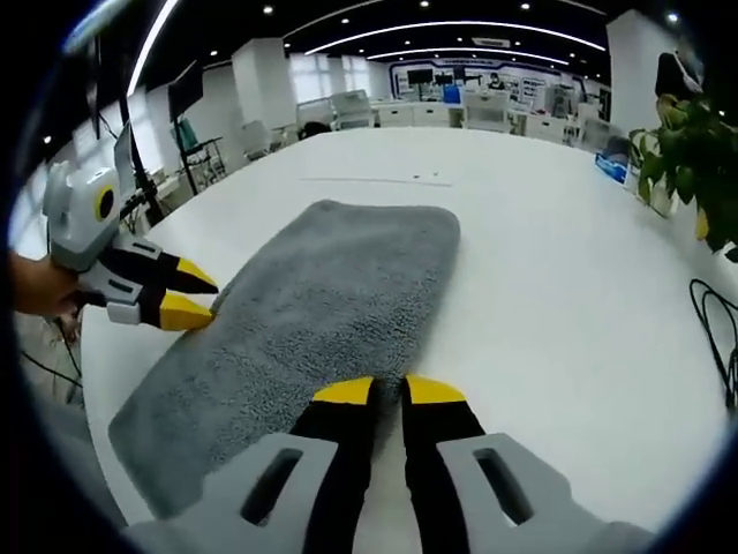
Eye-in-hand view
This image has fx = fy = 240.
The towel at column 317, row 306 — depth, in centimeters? 16.3 cm
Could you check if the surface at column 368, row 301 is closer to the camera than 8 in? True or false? true
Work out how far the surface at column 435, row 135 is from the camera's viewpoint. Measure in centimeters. 66.7 cm
